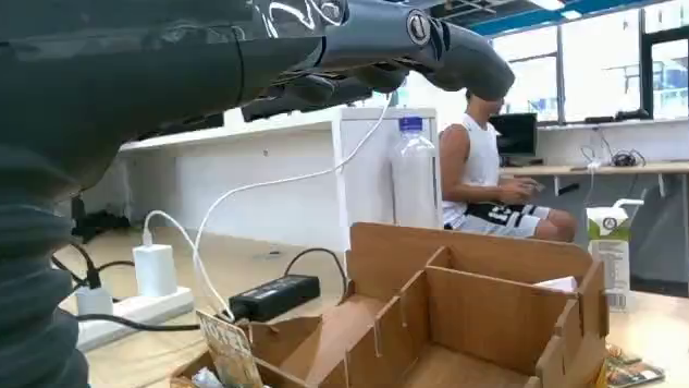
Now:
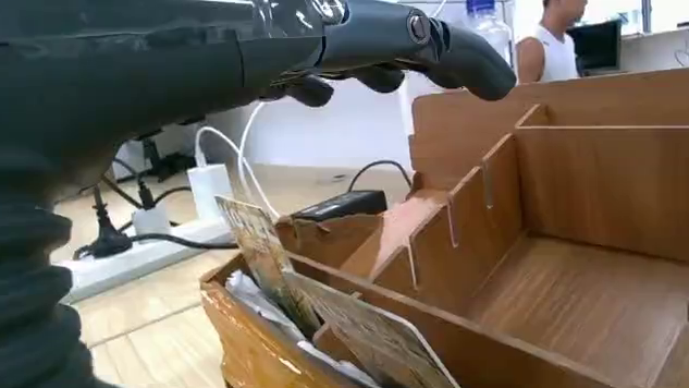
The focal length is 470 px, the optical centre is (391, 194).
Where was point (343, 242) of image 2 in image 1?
[288, 341]
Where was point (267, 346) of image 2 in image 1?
out of view
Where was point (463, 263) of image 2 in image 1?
[383, 368]
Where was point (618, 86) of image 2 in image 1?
[495, 244]
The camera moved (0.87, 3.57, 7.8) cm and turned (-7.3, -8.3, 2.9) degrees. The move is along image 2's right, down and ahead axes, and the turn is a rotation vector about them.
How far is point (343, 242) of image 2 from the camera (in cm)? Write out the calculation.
Match in image 1: (288, 341)
Lens distortion: small
With the camera's turn undone = (288, 341) rotated by (7.3, 8.3, -2.9) degrees = (365, 278)
Parallax in y = 278 - 242 = 36 px
Pixels from centre = 278 - 194 = 84 px
Depth = (focal length · move down - pixels from centre · move ahead) / parallax = (470 · 3.57 - 84 · 7.8) / 36 = (1677.9 - 655.2) / 36 = 1022.7 / 36 = 28.4 cm
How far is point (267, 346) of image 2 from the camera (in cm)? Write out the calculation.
Match in image 1: out of view, so can't triangulate
Depth by eye ≈ 17.9 cm
